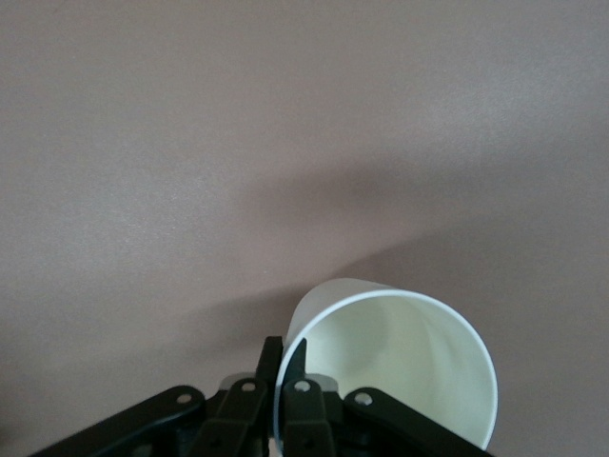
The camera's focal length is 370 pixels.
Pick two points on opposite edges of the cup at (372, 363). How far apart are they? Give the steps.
Real size ≈ 7.3 cm
Endpoints: (280, 366), (491, 361)
Size in the image = √((491 − 280)² + (366 − 361)²) = 211 px
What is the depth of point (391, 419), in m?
0.101
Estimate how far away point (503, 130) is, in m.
0.235
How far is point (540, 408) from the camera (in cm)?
25.3
